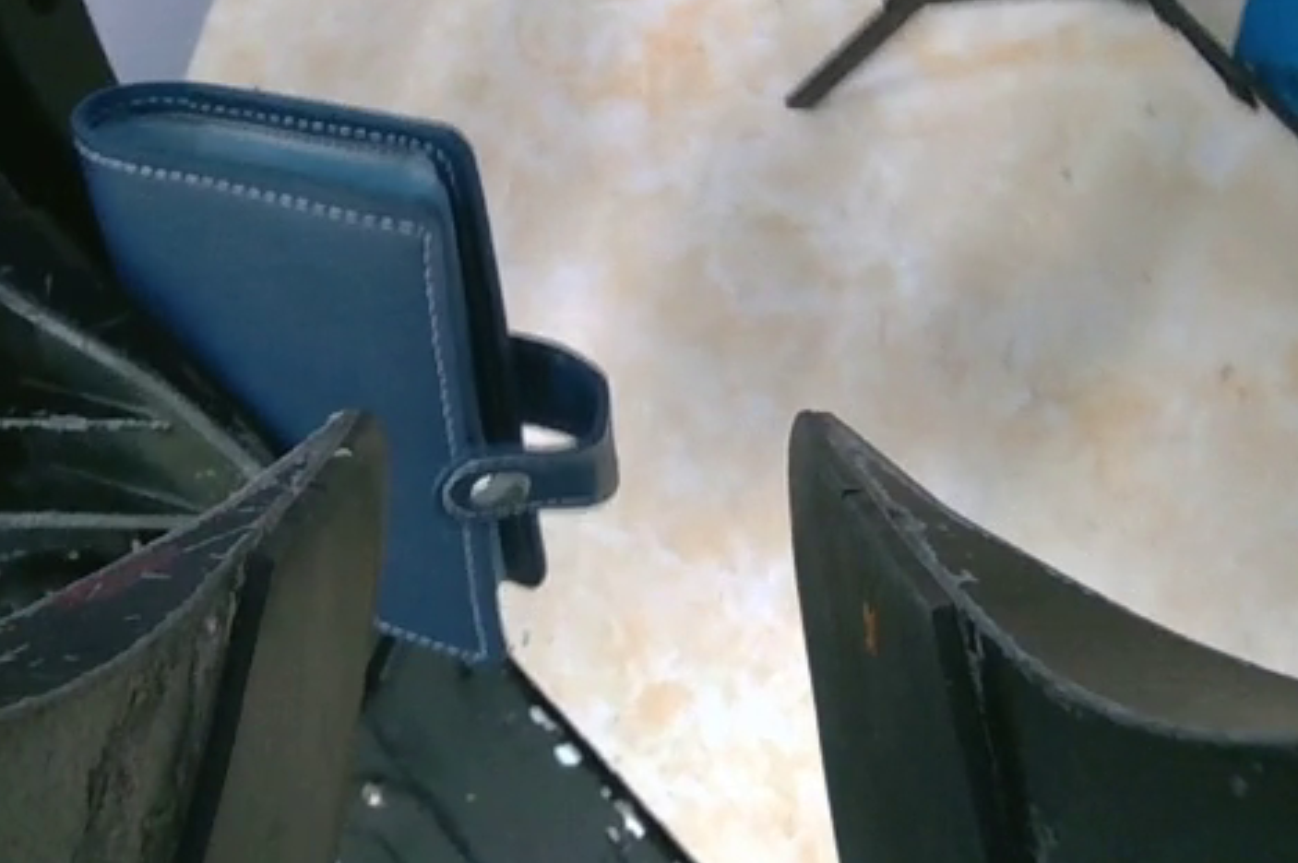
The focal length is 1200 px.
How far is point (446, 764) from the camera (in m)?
0.432
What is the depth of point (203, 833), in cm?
7.7
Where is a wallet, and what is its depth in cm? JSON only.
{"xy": [289, 206], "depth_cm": 18.2}
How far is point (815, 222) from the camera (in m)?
0.363
